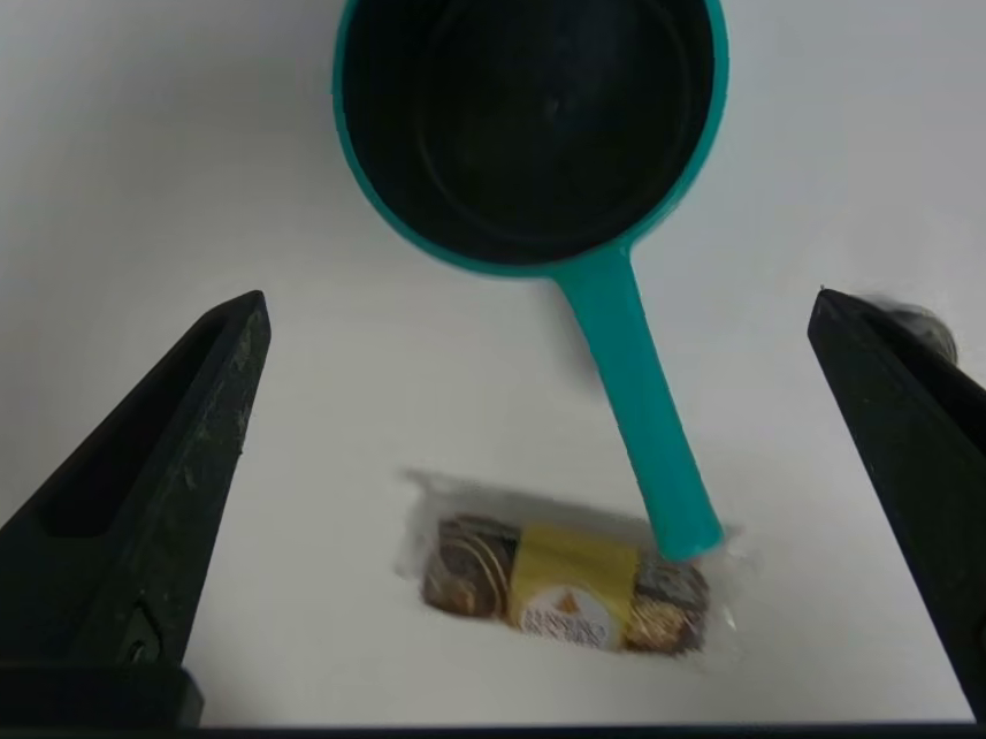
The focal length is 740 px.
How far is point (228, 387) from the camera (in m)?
0.101
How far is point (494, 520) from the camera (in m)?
0.288
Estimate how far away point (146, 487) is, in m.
0.079
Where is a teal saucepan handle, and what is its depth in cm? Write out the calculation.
Position in the image: (595, 276)
Edge pixels: (587, 254), (703, 551)
Size in the image = √((703 − 587)² + (551 − 254)²) = 319 px
Real size ≈ 8.7 cm
Depth = focal length × real size / size in the image = 740 × 8.7 / 319 = 20.2 cm
